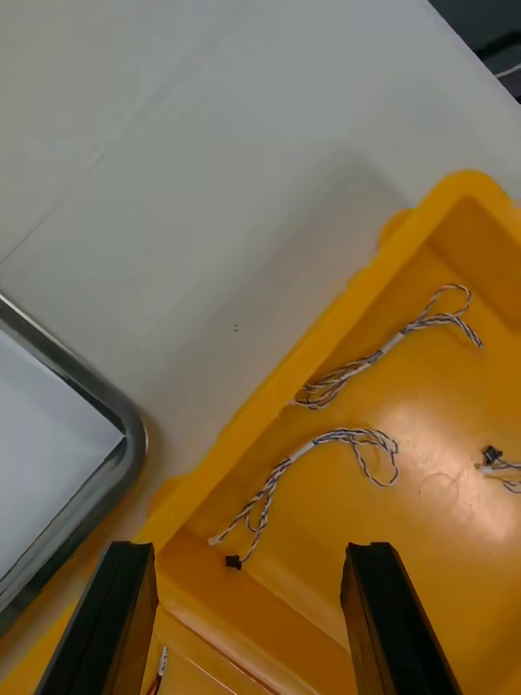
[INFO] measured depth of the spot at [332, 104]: 12 inches
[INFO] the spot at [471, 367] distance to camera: 13 inches
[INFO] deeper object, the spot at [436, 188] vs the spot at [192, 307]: The spot at [192, 307]
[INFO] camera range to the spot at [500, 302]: 12 inches
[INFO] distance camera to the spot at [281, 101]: 11 inches
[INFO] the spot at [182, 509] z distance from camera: 9 inches
